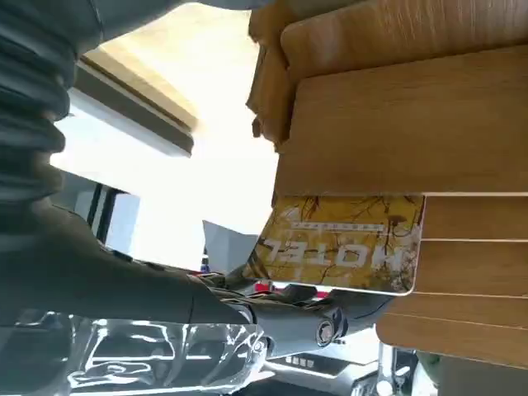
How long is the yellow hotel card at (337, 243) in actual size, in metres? 0.052
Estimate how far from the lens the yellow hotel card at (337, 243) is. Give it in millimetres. 110
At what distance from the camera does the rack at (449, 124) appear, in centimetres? 11.4
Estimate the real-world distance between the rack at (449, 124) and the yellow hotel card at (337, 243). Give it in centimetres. 5.2
